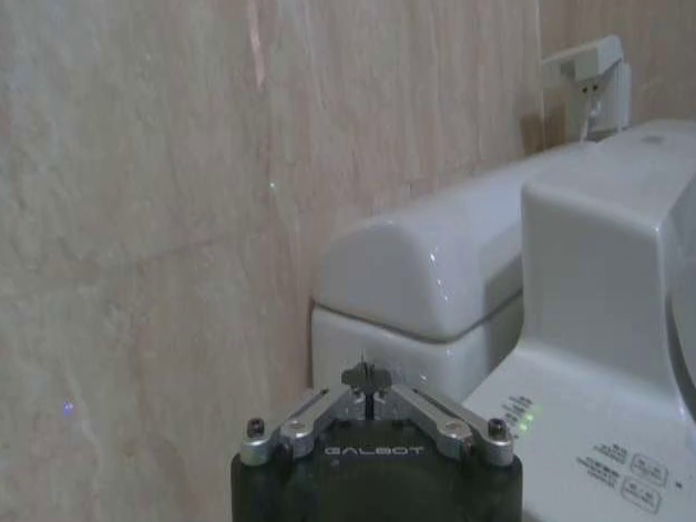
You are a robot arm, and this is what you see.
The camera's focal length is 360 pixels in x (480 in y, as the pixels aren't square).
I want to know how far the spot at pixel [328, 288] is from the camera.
The camera is 35.8 centimeters from the spot at pixel [328, 288].
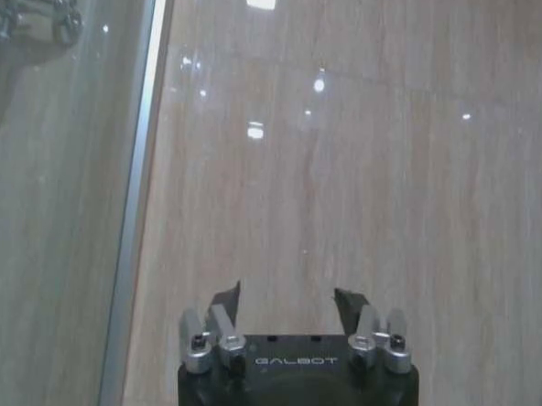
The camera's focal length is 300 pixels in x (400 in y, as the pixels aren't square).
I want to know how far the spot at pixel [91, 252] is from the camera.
The camera is 57.2 centimeters from the spot at pixel [91, 252].
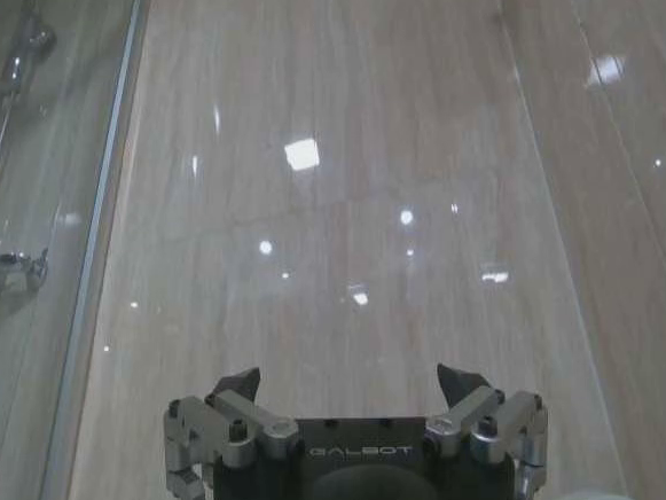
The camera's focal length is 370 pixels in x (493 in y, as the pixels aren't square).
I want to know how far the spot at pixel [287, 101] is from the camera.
The camera is 96.9 centimeters from the spot at pixel [287, 101].
